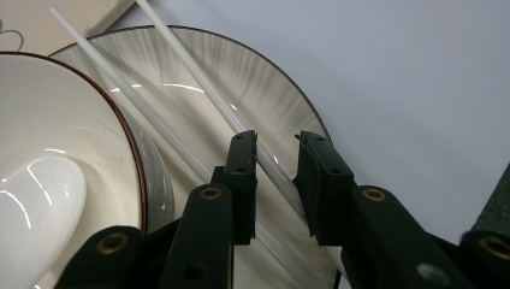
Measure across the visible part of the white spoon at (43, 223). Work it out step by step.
Physical span ≈ 5.6 cm
Opposite edges: (43, 158), (43, 273)
Apparent span = 273 − 158 = 115 px
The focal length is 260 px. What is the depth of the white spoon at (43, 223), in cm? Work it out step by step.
Depth = focal length × physical span / apparent span = 260 × 5.6 / 115 = 12.7 cm
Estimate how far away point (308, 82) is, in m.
0.161
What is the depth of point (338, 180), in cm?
7.3
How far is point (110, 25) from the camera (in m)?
0.173
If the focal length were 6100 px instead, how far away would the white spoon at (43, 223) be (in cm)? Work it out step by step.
Depth = focal length × physical span / apparent span = 6100 × 5.6 / 115 = 297.0 cm
